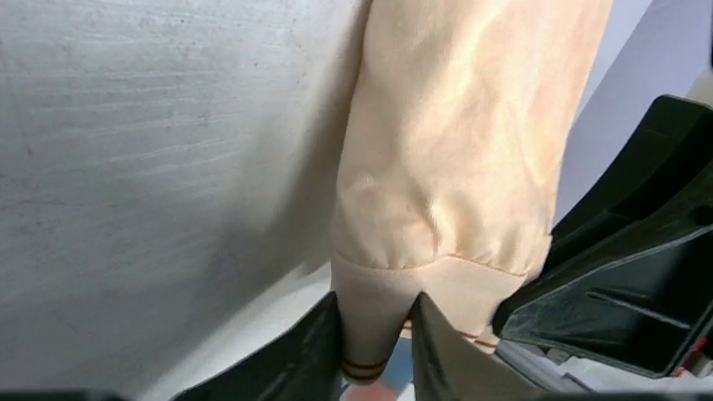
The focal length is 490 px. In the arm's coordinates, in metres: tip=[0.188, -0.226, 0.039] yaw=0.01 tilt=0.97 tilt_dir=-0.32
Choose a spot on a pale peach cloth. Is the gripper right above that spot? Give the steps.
Pale peach cloth: at (485, 29)
Where the gripper would land: (308, 248)
Error right in the picture: about 0.045 m
Error up in the picture: about 0.069 m
Picture right, in the arm's axes = (cos(yaw), sin(yaw)) = (cos(0.01), sin(0.01)) = (1.000, 0.010)
Picture up, in the arm's axes = (-sin(yaw), cos(yaw)) = (-0.010, 1.000)
Move = error right * picture right + error up * picture up = 0.045 * (1.000, 0.010) + 0.069 * (-0.010, 1.000) = (0.044, 0.069) m
New position = tip + move = (0.188, -0.226) + (0.044, 0.069) = (0.232, -0.157) m
Length of the move = sqrt(0.044^2 + 0.069^2) = 0.082 m
Lined up (within 0.02 m)? 0.082 >= 0.02, so no
